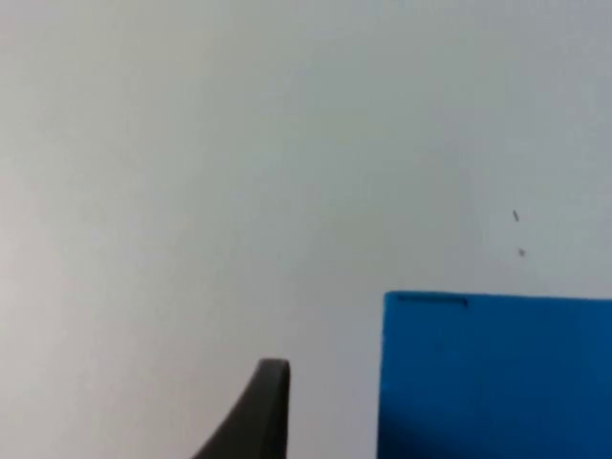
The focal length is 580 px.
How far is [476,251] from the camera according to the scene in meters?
0.166

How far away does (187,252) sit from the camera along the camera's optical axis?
0.179 metres

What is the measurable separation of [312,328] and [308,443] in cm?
3.1

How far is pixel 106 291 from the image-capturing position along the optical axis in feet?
0.593

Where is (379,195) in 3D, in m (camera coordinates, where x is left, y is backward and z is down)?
(-0.022, -0.174, -0.015)

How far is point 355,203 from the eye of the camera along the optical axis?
175 mm

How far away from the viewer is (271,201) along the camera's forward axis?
0.587 ft

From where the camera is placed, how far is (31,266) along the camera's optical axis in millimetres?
187

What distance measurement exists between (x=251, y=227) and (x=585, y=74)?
0.109 meters

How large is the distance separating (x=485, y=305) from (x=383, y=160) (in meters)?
0.080

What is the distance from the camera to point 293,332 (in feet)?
0.552

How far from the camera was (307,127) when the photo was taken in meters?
0.183

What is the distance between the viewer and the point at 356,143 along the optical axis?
0.179 metres

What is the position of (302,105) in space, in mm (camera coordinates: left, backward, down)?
(1, -185, -45)

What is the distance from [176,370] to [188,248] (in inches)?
1.45

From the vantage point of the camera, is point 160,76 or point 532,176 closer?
point 532,176

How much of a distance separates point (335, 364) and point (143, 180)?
0.085m

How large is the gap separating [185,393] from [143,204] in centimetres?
6.1

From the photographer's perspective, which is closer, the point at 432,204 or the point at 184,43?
the point at 432,204

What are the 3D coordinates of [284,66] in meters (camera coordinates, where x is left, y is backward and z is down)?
(0.007, -0.189, -0.058)

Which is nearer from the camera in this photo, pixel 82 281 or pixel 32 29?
pixel 82 281
